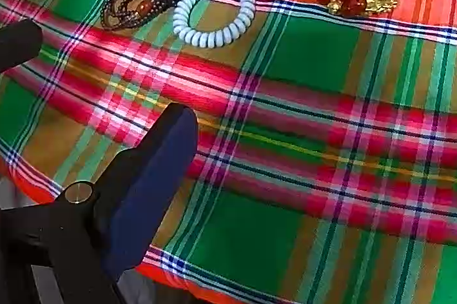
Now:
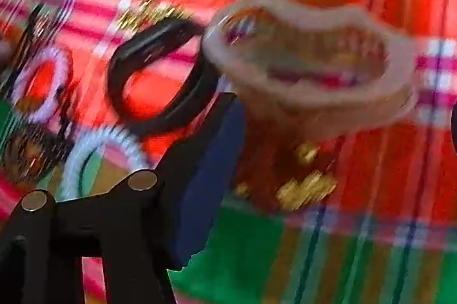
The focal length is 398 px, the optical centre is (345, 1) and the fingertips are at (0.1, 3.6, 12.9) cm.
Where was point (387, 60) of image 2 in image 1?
out of view
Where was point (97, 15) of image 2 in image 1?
out of view
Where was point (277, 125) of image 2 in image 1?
out of view
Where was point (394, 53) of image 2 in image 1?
out of view
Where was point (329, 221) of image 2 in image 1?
[393, 27]
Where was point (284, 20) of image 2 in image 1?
out of view
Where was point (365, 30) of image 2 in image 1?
out of view
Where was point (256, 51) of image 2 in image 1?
out of view
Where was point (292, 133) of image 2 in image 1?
out of view
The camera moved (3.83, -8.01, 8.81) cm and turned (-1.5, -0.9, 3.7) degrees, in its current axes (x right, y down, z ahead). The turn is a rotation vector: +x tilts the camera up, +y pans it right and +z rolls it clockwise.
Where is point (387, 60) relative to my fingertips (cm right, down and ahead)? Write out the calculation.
Match in image 1: out of view, so can't triangulate
Depth by eye ≈ 14.4 cm
Right of the camera = (x - centre x) * depth / focal length = (387 - 345) * 14.4 / 398 = 1.5 cm
Down from the camera = (y - centre y) * depth / focal length = (60 - 1) * 14.4 / 398 = 2.1 cm
From the fingertips = (right, down, depth) - fingertips = (1.5, 2.1, 14.4) - (0.1, 3.6, 12.9) = (1.4, -1.5, 1.5) cm
Would closing now pinch that exact spot? no
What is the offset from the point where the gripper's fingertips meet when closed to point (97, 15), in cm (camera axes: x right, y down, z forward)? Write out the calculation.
Match in image 1: out of view, so can't triangulate
Depth by eye ≈ 21.8 cm
Right of the camera ≈ -15.8 cm
Down from the camera ≈ 0.9 cm
From the fingertips = (right, down, depth) - fingertips = (-15.8, 0.9, 21.8) - (0.1, 3.6, 12.9) = (-15.9, -2.7, 8.9) cm
Would closing now pinch that exact spot? no
